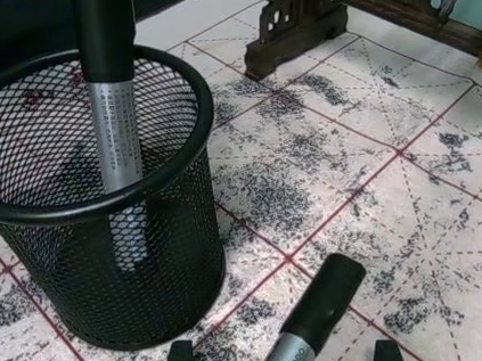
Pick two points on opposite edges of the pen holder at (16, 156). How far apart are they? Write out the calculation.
Actual size ≈ 12.0 cm
Edges: (67, 53), (89, 342)
Apparent size = √((89 - 67)² + (342 - 53)²) = 290 px
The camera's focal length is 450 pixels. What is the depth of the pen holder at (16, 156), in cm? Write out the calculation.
Distance from the camera = focal length · actual size / apparent size = 450 · 12.0 / 290 = 18.6 cm
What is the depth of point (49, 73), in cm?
18.2
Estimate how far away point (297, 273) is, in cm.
22.1
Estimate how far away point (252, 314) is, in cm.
20.8
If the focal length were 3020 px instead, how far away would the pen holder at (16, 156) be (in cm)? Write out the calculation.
Distance from the camera = focal length · actual size / apparent size = 3020 · 12.0 / 290 = 125.0 cm
